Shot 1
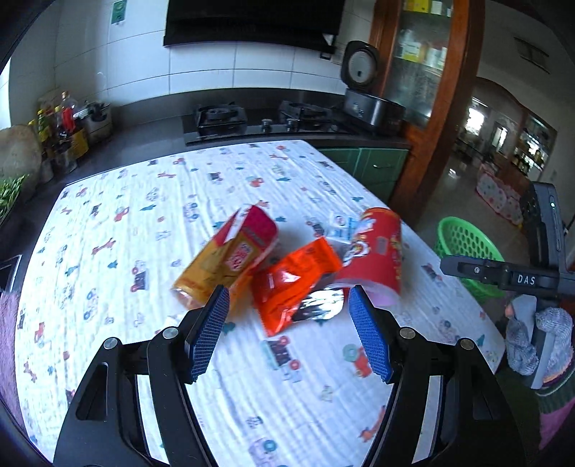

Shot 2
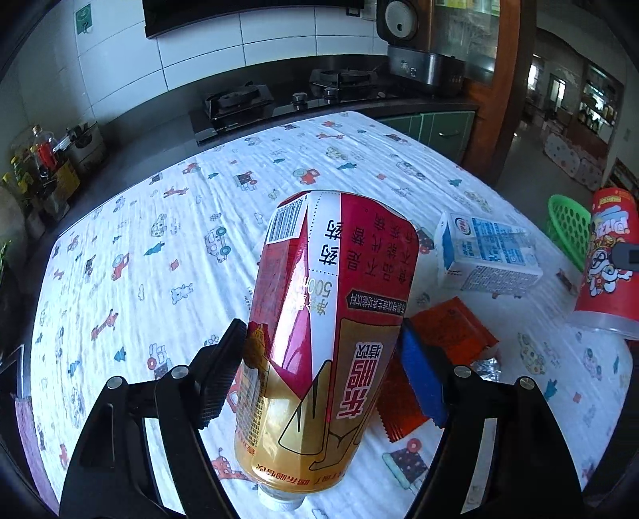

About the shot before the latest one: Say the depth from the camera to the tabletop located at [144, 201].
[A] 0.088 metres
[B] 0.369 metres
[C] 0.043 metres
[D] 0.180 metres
B
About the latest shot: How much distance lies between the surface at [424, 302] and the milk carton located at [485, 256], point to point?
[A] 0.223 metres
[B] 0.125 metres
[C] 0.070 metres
C
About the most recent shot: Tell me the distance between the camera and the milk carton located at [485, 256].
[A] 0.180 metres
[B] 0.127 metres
A
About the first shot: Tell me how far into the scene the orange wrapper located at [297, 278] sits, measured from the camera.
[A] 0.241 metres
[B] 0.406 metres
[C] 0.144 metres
A
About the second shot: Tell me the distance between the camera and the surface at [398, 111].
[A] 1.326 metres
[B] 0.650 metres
B
